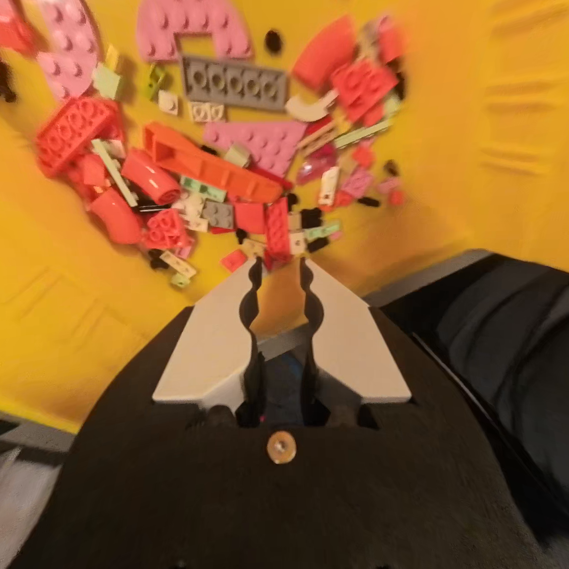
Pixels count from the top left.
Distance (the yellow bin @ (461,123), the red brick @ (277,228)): 11 centimeters.
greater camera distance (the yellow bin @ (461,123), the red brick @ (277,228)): The red brick.
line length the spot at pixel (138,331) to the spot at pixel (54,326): 4 centimeters.
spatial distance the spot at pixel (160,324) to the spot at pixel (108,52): 13 centimeters.
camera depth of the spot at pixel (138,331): 13 centimeters.
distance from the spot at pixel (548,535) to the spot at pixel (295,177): 46 centimeters.
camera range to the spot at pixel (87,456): 5 centimeters.
